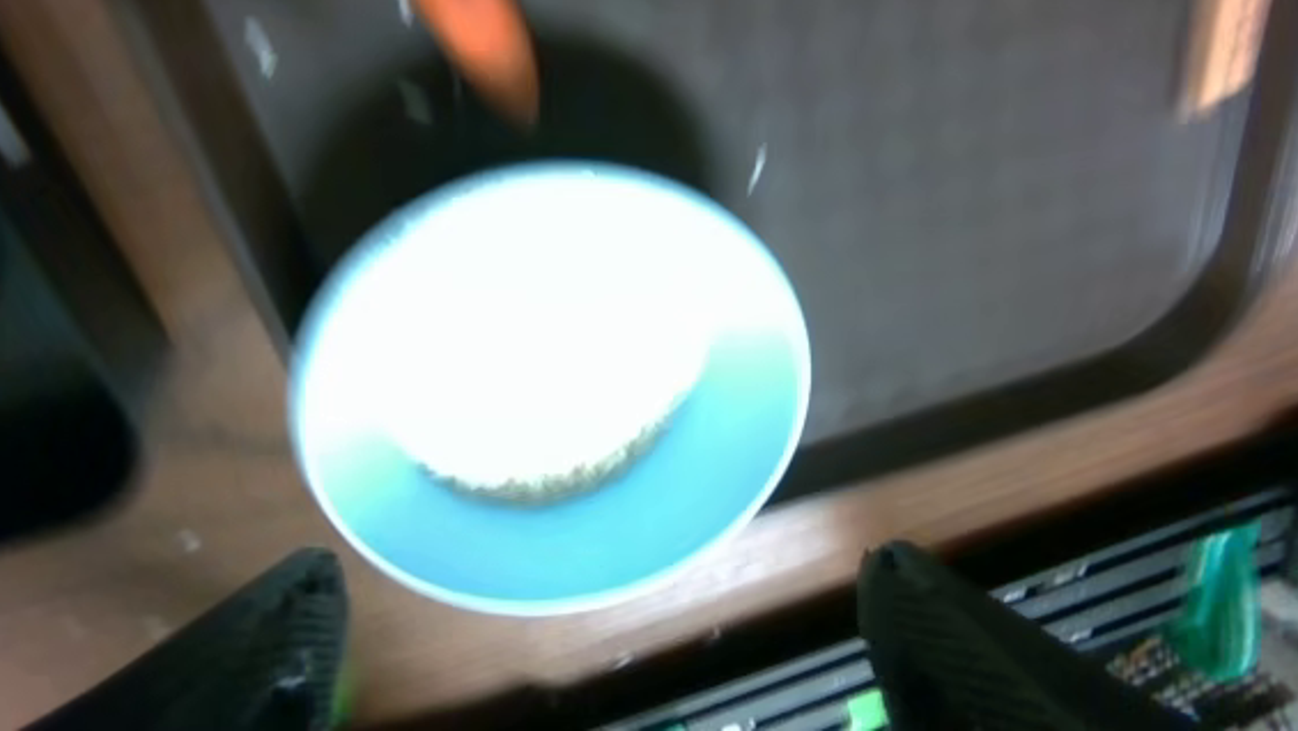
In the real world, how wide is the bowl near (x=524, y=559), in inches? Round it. 5 inches
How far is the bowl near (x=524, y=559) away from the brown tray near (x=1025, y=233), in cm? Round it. 18 centimetres
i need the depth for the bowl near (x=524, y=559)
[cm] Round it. 21 centimetres
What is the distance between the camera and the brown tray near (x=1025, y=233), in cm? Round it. 23 centimetres
